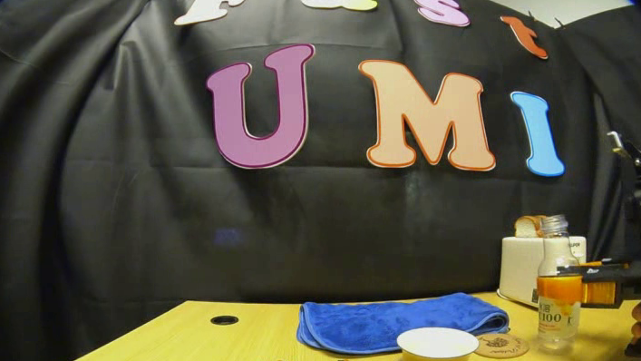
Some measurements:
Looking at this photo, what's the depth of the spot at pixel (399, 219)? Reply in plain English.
The estimated depth of the spot at pixel (399, 219) from the camera is 62 cm.

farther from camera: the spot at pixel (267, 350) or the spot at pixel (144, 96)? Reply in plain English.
Of the spot at pixel (267, 350) and the spot at pixel (144, 96), the one with the larger depth is the spot at pixel (144, 96).

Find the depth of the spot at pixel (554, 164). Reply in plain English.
The spot at pixel (554, 164) appears at a camera distance of 66 cm.

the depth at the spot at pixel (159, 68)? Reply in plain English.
Relative to the camera, the spot at pixel (159, 68) sits at a depth of 68 cm.

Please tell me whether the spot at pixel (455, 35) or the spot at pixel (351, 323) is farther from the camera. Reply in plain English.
For the spot at pixel (455, 35) versus the spot at pixel (351, 323), the deeper object is the spot at pixel (455, 35).

